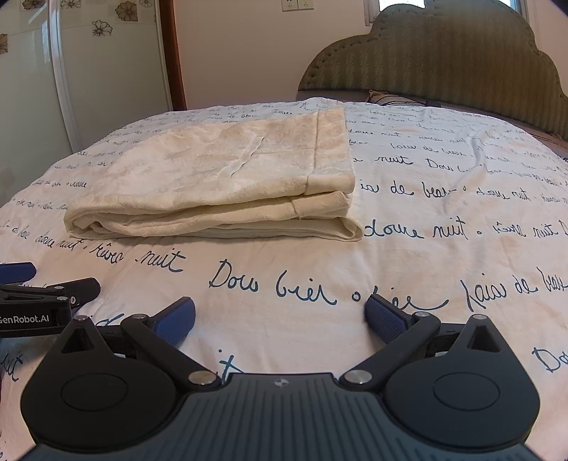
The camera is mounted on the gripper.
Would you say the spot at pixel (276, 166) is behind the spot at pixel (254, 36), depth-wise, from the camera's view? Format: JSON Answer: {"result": false}
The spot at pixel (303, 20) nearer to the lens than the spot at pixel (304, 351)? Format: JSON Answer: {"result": false}
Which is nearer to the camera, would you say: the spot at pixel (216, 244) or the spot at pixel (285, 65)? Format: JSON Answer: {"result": "spot at pixel (216, 244)"}
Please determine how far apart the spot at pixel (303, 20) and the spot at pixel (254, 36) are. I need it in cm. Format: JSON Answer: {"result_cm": 29.5}
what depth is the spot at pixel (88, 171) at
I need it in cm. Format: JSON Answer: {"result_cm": 36.0}
